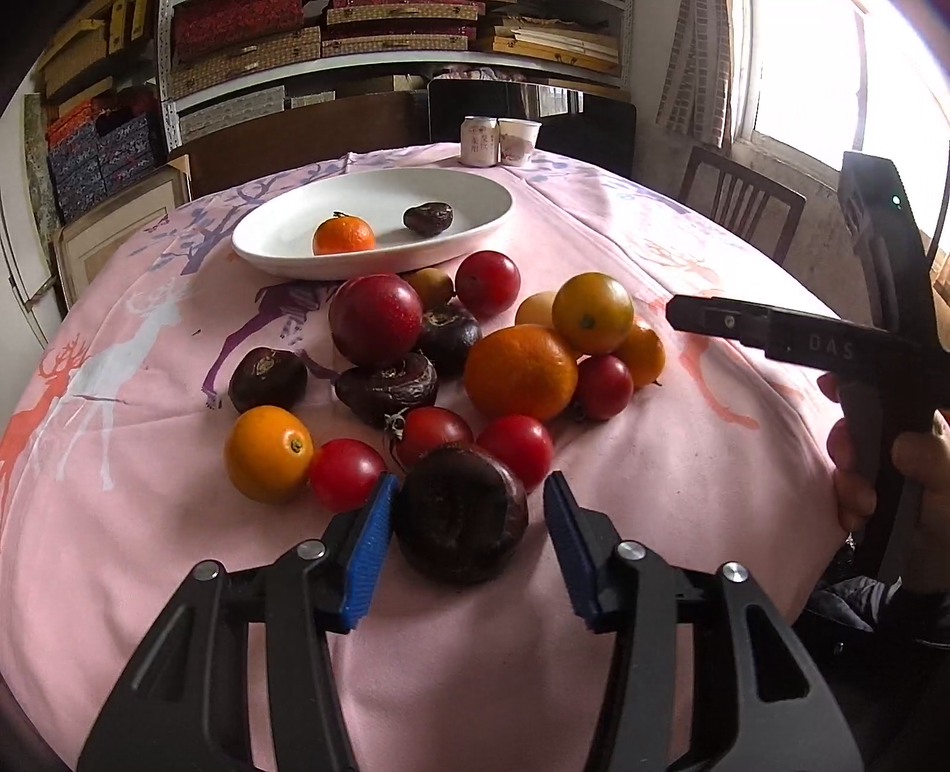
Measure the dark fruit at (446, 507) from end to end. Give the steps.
Real span ≈ 3.8 cm
Edge pixels: (404, 481), (514, 549)
Span in pixels = √((514 − 404)² + (549 − 481)²) = 129 px
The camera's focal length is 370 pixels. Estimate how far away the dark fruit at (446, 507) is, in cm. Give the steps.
Distance = focal length × real span ÷ span in pixels = 370 × 3.8 ÷ 129 = 10.9 cm
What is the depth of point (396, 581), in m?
0.11
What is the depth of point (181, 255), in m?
0.31
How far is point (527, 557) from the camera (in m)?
0.11
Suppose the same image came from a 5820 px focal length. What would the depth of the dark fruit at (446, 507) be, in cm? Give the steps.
Distance = focal length × real span ÷ span in pixels = 5820 × 3.8 ÷ 129 = 171.4 cm
